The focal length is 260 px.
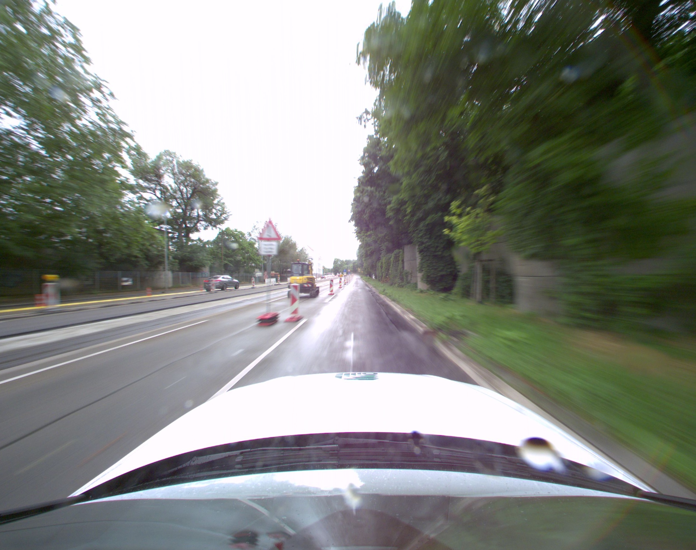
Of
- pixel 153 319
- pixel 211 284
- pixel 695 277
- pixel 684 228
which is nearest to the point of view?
pixel 695 277

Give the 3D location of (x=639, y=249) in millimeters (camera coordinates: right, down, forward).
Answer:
(5205, -422, 4723)

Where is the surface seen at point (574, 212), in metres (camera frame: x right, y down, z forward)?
(4.27, -1.17, 5.02)

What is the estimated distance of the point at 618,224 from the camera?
4.27m

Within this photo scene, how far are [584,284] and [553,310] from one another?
4.72 ft

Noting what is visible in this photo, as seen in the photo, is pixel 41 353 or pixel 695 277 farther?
pixel 41 353

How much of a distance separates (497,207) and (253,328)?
7.31 meters

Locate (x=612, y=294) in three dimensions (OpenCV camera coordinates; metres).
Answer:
(4.51, 0.36, 4.53)

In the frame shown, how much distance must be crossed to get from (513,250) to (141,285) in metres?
44.1

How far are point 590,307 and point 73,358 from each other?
10205mm

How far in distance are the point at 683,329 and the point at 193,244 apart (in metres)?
50.2

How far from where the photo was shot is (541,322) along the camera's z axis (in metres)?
5.91

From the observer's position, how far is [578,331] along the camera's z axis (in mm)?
4958

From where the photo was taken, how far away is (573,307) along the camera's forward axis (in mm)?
5102

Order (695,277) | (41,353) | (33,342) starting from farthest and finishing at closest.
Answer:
(33,342), (41,353), (695,277)

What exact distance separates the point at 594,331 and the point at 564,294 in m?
0.82

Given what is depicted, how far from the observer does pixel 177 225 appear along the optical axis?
140ft

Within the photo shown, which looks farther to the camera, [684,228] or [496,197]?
[496,197]

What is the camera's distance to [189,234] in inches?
1840

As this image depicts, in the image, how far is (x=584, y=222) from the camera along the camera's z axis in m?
5.32

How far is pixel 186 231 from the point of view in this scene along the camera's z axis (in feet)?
145

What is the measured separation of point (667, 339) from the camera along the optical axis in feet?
13.5
